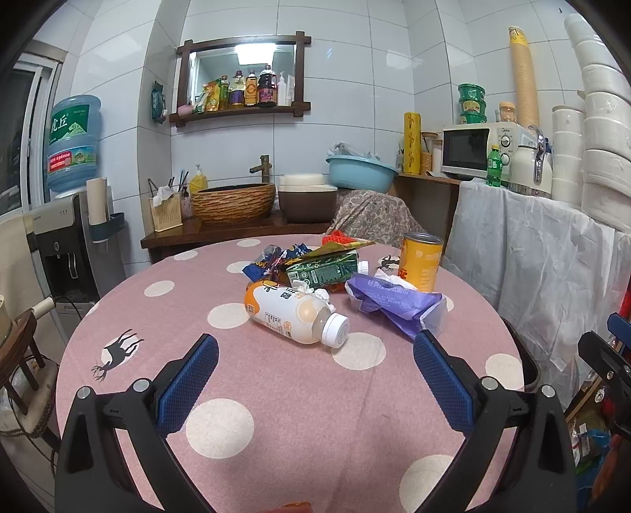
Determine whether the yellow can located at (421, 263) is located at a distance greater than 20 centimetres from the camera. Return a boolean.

true

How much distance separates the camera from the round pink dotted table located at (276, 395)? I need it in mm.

That's 222 millimetres.

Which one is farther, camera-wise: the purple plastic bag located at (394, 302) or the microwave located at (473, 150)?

The microwave is further away.

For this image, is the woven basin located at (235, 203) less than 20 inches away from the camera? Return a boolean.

false

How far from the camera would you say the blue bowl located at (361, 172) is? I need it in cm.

Somewhere near 96.7 centimetres.

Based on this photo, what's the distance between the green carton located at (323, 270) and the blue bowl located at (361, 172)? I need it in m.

0.727 metres

